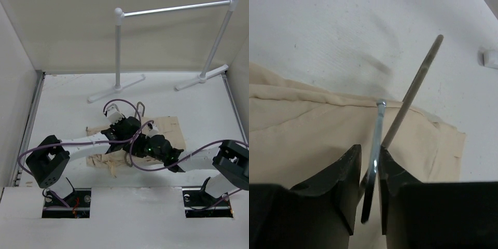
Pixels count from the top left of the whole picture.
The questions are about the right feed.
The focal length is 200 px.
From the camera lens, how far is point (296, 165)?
8.50 inches

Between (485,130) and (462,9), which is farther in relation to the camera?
(485,130)

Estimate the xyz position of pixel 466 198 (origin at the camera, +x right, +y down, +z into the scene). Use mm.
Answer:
(15, 12, 32)

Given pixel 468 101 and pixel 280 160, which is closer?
pixel 280 160

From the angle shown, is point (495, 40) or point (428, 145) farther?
point (495, 40)

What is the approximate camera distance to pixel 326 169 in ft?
0.315

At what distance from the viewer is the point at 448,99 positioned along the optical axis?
0.373 m

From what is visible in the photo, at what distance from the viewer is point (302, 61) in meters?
0.229

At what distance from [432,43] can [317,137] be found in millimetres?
259

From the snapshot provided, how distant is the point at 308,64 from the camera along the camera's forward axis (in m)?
0.233

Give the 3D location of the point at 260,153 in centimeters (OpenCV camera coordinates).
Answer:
(-10.7, 2.7, 19.4)

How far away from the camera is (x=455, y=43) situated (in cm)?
38.9

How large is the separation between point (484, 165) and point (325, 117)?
1.248ft

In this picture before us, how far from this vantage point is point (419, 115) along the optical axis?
32.4 centimetres

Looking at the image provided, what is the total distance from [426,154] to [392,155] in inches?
2.66

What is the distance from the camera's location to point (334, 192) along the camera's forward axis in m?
0.066

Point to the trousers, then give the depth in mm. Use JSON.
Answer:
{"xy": [290, 135], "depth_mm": 213}

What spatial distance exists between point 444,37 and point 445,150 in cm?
20.6
